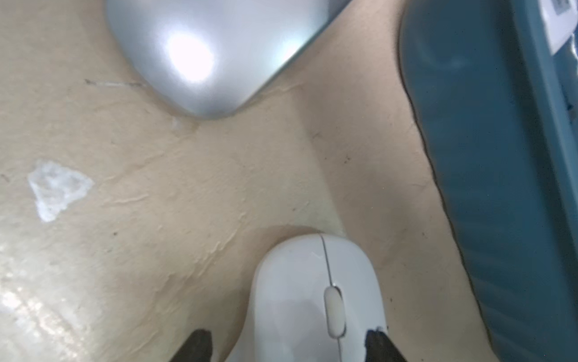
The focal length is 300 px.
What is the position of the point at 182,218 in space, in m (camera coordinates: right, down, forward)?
(-0.039, 0.013, 0.111)

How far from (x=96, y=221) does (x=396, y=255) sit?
0.129 m

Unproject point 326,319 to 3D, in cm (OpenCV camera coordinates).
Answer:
(1.3, 4.4, 10.3)

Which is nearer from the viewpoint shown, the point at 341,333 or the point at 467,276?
the point at 341,333

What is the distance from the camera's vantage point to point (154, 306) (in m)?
0.108

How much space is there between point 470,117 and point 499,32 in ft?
0.100

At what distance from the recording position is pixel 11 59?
0.303ft

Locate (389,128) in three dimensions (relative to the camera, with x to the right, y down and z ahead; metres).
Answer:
(0.049, -0.024, 0.147)

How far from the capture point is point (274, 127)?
124 millimetres

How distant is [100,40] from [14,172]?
48 millimetres

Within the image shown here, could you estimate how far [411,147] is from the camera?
0.499 ft

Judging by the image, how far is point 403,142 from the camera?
150mm

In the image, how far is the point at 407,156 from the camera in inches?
5.95

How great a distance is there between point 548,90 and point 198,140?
11.3 centimetres

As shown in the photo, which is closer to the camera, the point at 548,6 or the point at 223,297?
the point at 223,297

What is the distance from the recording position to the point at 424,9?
4.95 inches

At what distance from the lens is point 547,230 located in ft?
0.352

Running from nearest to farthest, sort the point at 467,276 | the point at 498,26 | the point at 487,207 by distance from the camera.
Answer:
the point at 498,26
the point at 487,207
the point at 467,276

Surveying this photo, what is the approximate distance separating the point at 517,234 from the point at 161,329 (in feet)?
0.465

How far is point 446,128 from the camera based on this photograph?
0.133 meters

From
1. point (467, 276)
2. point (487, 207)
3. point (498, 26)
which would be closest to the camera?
point (498, 26)

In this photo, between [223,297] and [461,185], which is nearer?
[223,297]

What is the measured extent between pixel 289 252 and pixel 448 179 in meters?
0.086
